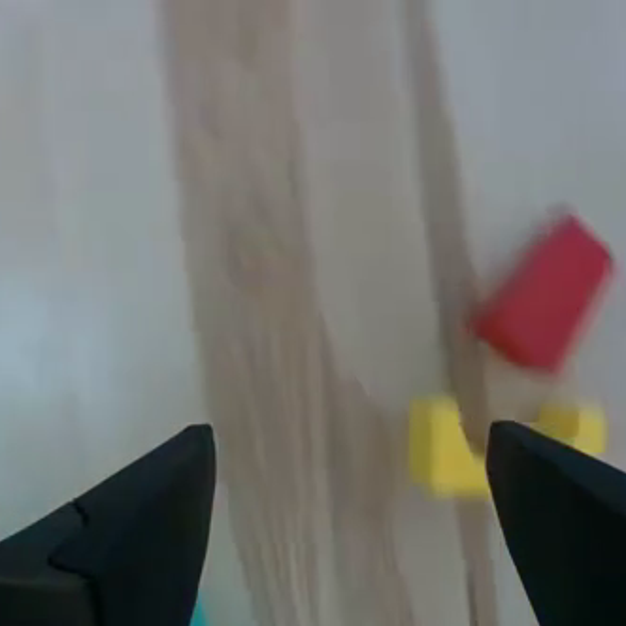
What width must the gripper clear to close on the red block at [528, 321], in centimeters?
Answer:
3.1 centimeters
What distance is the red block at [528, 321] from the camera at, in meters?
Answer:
0.215 meters
